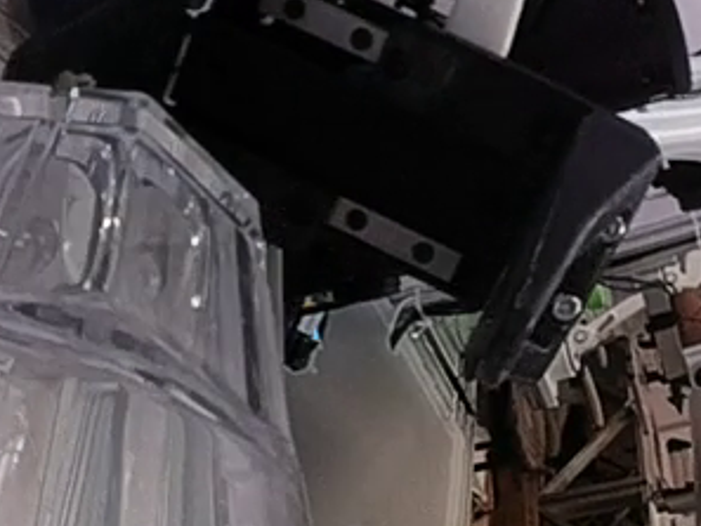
Relative to the camera, the point at (692, 404) sits at a depth of 101.7 cm.
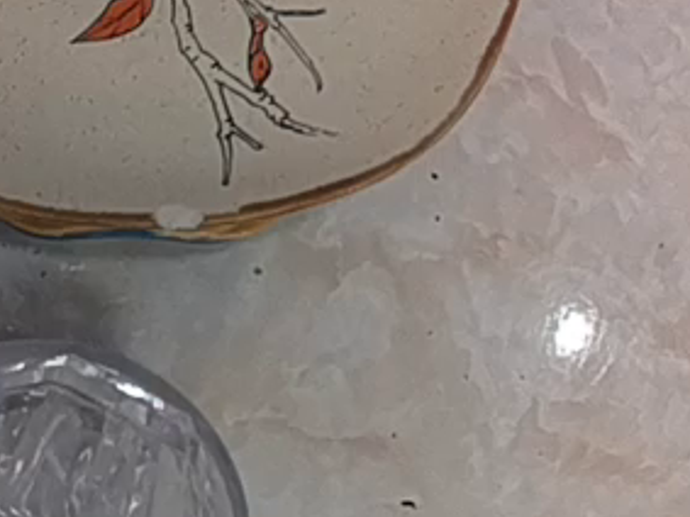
Relative to the camera, the point at (515, 106) sits at a depth of 28.4 cm.
